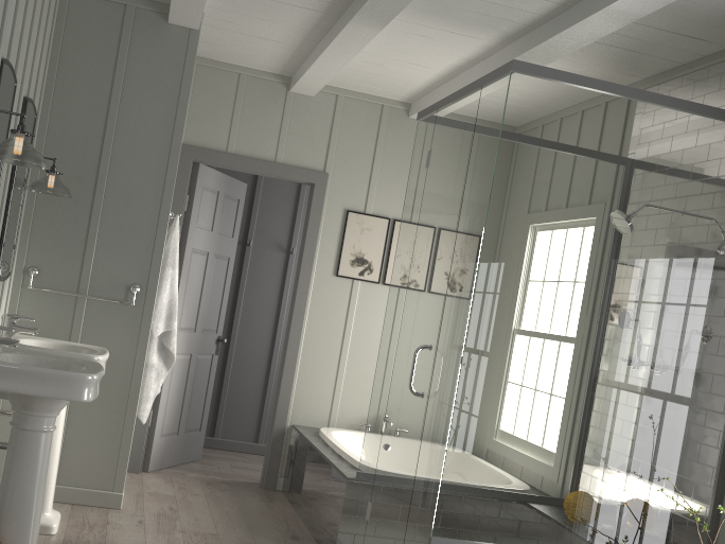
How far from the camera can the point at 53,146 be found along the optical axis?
5.03 meters

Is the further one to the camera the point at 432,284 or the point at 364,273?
the point at 364,273

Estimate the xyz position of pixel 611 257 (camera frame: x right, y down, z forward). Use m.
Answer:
(0.99, -0.06, 3.76)

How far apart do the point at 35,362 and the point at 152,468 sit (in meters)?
2.48

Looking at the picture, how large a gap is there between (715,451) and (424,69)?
2.83 metres

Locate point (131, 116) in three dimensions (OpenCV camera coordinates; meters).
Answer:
(-1.26, -0.85, 5.12)

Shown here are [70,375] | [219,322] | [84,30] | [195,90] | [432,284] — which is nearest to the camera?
[70,375]

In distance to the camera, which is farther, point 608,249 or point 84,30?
point 84,30

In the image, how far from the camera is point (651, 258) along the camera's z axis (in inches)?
150

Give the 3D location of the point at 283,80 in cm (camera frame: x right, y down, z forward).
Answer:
(-53, -129, 634)

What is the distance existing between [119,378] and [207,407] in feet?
6.17

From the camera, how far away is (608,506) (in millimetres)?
3763

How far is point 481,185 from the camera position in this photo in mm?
3750

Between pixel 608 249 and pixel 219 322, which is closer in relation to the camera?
pixel 608 249

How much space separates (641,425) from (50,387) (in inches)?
92.0

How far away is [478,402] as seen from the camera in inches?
143

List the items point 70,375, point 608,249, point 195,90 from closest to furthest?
1. point 70,375
2. point 608,249
3. point 195,90

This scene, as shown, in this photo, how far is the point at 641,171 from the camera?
3.79m

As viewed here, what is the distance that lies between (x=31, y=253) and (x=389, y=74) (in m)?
2.42

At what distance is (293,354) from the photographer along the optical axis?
635 cm

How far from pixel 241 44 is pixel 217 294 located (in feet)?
6.29

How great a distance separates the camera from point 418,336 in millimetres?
4194

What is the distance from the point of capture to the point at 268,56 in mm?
5923
